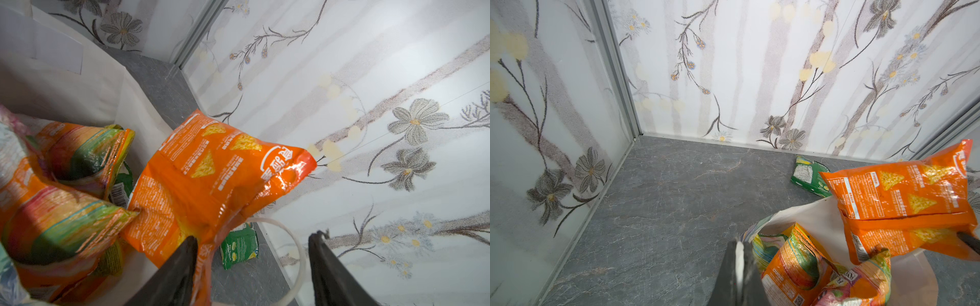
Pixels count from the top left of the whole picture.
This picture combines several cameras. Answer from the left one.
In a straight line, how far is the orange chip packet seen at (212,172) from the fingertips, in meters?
0.051
